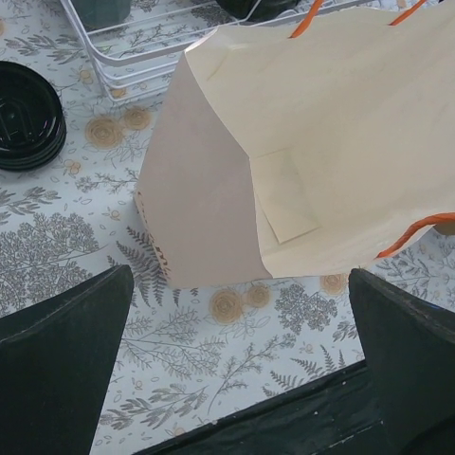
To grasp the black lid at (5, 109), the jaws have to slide left.
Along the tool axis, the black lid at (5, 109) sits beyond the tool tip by 21.4 centimetres.
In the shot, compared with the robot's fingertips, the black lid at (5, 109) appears higher.
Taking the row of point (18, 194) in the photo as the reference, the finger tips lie below it.
